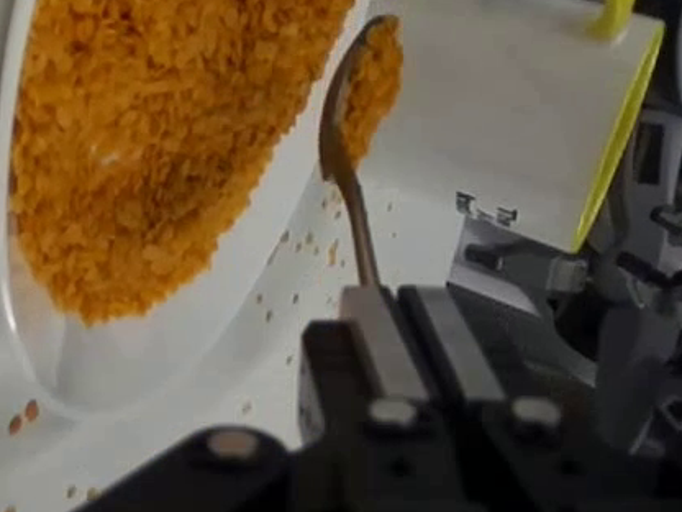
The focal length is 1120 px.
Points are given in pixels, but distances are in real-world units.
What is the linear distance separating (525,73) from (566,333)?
1.485m

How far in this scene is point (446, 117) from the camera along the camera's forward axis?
36.5 cm

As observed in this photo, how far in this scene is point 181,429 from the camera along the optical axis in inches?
14.62

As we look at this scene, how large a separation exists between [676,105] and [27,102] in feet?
4.765

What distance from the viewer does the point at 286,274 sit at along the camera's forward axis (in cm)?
42.5

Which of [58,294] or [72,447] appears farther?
[72,447]

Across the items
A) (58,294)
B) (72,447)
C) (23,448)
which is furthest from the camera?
(72,447)

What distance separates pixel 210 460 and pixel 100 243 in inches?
5.09

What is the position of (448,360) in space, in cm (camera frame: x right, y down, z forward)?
(1.3, 1.3, 14.6)

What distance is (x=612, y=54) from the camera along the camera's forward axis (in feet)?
1.164

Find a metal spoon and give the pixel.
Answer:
(356, 217)

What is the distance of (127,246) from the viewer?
250 mm

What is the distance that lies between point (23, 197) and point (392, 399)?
10.1 cm

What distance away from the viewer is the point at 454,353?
14.9cm

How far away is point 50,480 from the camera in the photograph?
0.281m

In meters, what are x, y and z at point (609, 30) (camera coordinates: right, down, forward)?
(0.080, -0.069, 0.354)

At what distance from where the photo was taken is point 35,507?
0.913 ft

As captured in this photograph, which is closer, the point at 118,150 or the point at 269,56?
the point at 118,150

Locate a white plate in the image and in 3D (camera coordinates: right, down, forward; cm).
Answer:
[87,365], at (-5.8, 2.5, 25.0)
